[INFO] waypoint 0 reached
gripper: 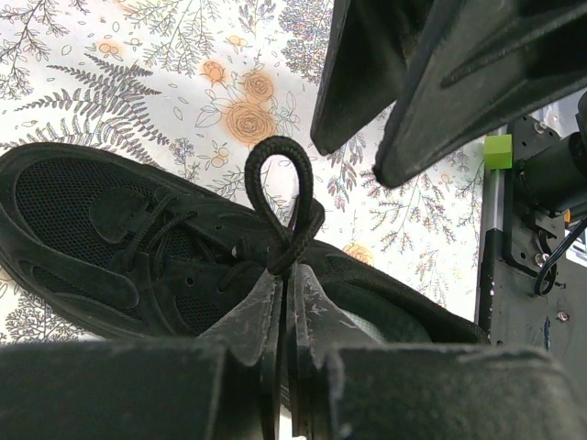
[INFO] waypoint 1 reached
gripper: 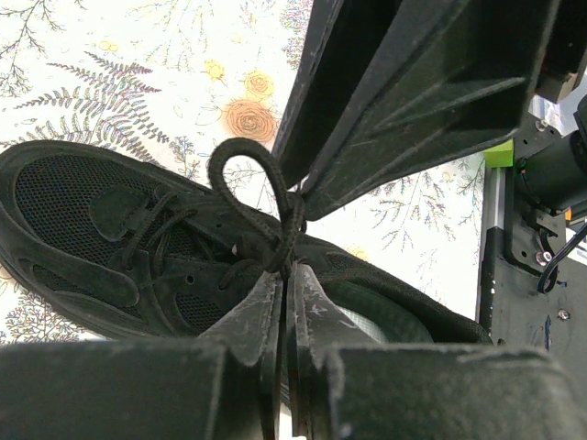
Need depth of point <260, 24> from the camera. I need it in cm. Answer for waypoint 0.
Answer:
~37.4 cm
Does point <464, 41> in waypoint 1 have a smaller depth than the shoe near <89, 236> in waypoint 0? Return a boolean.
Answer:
true
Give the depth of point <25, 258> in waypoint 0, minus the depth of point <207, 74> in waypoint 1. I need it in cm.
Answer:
-13.9 cm
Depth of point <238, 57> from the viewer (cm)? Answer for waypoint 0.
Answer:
~34.8 cm
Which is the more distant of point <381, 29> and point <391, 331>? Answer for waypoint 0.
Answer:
point <391, 331>
